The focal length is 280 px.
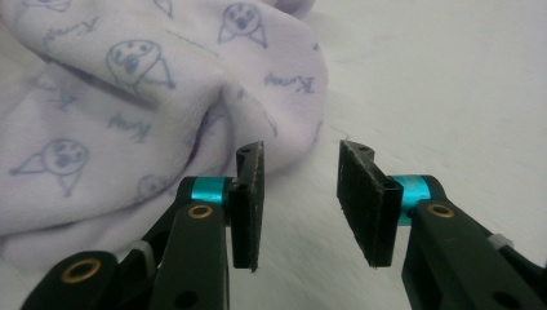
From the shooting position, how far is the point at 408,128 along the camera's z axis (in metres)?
0.172

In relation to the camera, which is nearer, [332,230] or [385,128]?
[332,230]

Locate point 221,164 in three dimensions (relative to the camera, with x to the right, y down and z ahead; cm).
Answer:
(-2.5, 0.5, 13.7)

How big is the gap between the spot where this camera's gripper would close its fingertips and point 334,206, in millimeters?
44

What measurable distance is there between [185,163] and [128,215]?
0.120 ft

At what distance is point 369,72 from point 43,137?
0.204m

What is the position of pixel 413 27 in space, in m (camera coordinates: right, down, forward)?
(0.121, -0.110, 0.241)

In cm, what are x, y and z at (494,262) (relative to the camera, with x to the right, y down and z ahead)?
(4.3, 2.1, 5.3)

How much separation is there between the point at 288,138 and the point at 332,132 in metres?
0.046

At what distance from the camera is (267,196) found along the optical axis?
0.151m

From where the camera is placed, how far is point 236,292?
0.405 ft

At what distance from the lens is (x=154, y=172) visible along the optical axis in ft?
0.407

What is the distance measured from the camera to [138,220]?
0.129 m

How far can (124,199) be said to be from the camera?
124 millimetres

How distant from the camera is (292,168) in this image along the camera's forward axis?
0.161m

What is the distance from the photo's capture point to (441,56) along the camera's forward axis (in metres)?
0.213

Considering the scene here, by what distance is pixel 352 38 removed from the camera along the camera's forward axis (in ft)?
0.784

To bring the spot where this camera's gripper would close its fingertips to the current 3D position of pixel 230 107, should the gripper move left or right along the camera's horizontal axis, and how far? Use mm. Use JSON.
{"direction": "left", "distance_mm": 28}

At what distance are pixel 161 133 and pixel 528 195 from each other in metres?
0.180

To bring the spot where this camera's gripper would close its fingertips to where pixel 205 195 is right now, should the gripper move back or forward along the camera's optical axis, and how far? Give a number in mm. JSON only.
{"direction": "back", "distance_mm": 34}

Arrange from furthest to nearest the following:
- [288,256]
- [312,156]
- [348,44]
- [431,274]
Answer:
[348,44] > [312,156] > [288,256] > [431,274]

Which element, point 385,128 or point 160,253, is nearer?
point 160,253

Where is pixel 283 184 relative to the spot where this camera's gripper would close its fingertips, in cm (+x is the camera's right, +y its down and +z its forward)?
(-0.3, 1.0, 4.3)

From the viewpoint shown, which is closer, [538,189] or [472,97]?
[538,189]

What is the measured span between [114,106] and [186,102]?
0.151 feet

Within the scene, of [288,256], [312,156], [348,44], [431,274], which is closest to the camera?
[431,274]

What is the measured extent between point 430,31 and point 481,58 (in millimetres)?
48
